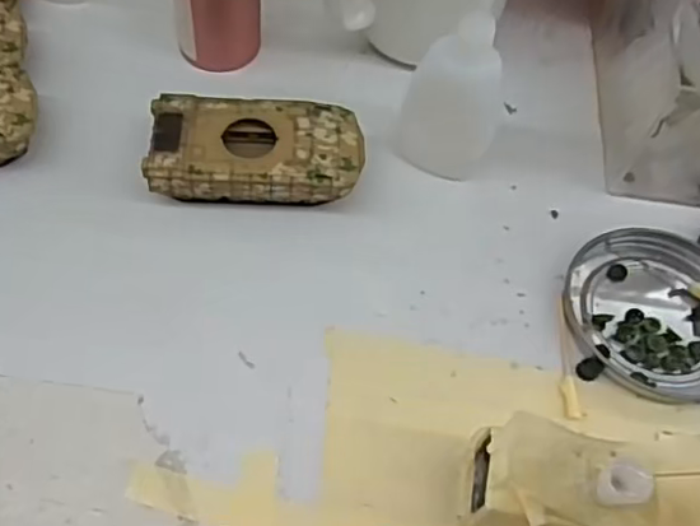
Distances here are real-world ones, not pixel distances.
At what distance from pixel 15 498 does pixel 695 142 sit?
0.33 metres

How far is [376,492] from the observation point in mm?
277

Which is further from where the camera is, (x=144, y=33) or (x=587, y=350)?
(x=144, y=33)

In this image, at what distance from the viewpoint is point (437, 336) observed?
31.4 centimetres

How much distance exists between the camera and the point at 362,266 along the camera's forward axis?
12.87 inches

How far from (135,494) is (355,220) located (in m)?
0.15

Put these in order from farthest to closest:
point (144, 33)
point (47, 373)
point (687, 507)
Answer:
point (144, 33) > point (47, 373) > point (687, 507)

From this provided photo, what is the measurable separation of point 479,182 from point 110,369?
0.635 feet

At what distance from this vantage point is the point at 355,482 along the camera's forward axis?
27.7cm

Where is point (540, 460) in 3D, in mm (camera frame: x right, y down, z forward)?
(63, 67, 255)

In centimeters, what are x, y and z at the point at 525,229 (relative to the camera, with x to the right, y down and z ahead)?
(8.0, -1.5, 34.9)

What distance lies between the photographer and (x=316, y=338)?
0.31 meters

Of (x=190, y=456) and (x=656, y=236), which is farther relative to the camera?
(x=656, y=236)

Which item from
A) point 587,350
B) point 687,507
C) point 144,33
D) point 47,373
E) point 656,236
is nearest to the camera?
point 687,507

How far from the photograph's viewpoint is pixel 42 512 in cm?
25.7

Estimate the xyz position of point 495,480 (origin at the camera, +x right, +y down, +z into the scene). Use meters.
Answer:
(0.048, 0.073, 0.249)

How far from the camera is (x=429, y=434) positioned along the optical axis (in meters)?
0.29

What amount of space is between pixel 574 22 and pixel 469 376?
9.36 inches

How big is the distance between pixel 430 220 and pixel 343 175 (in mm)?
48

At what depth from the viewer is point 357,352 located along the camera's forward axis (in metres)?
0.30

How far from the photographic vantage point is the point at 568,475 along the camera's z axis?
0.26 m

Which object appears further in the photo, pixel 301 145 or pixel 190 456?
pixel 301 145

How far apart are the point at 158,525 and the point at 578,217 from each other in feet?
0.76
